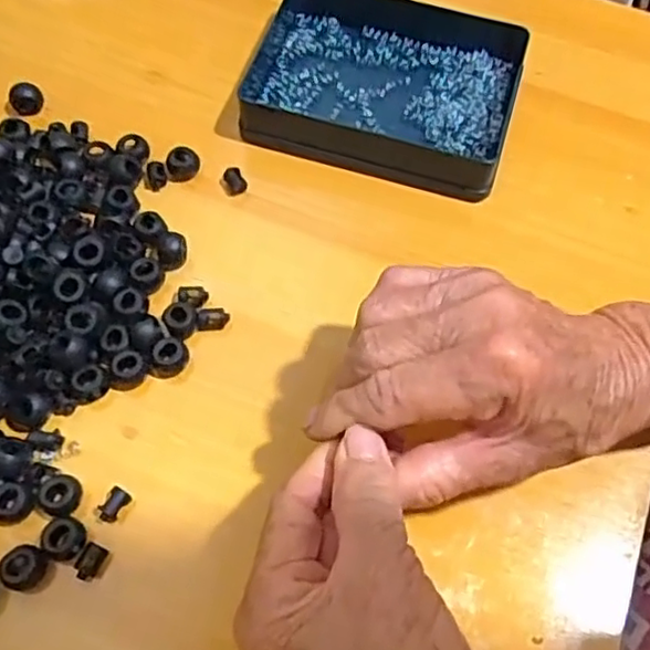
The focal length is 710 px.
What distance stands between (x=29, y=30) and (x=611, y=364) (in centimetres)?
39.6

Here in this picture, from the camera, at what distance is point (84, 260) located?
355mm

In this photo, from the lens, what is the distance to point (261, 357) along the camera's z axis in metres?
0.35

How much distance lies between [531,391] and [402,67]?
263mm

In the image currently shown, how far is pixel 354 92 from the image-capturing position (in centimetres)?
42.2

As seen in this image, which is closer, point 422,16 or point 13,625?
point 13,625

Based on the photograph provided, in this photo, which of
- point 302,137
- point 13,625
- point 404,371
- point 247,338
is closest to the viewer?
point 404,371

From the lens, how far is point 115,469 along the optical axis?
12.93 inches

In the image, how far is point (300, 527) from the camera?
0.832ft

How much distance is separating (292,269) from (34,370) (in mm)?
133

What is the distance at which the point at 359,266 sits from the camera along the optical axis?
377 mm

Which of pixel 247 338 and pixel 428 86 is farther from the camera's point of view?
pixel 428 86

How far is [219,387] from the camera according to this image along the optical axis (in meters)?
0.35

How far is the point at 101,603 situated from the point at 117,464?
58mm

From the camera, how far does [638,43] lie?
0.45 metres

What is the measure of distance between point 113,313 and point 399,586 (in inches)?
7.88

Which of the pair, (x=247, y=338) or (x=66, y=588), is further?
(x=247, y=338)

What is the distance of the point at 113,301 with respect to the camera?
1.160ft

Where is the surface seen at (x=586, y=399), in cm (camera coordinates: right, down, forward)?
(9.6, 2.7, 25.6)

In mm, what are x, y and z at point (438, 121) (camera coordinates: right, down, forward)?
(67, -118, 408)

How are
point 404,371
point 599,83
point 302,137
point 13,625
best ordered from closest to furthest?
point 404,371 < point 13,625 < point 302,137 < point 599,83

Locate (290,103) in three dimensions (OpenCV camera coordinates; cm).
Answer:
(-1.9, -13.0, 41.8)

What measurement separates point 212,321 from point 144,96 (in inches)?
6.24
